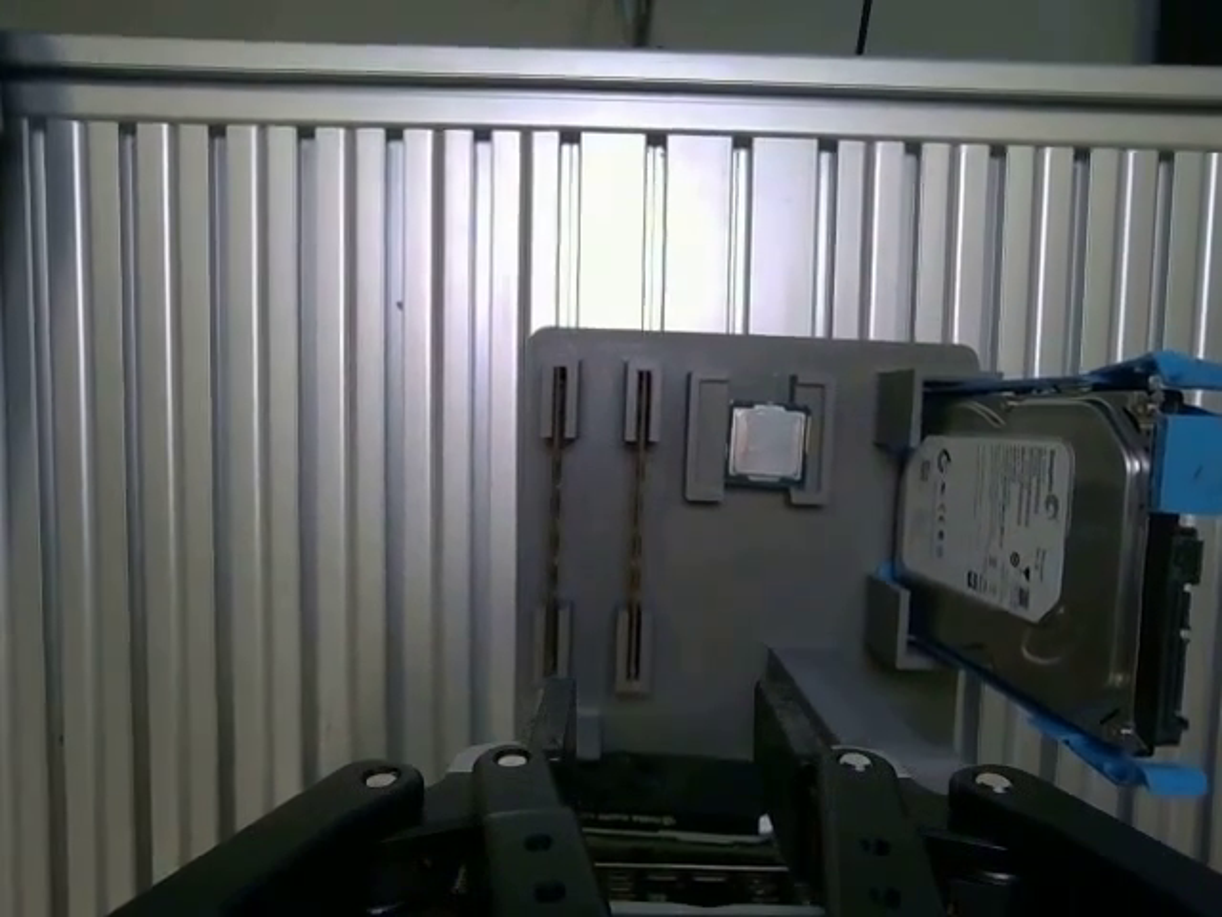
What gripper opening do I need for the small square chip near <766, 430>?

Around 3.3 cm across.

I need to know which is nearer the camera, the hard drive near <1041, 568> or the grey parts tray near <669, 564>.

The hard drive is closer to the camera.

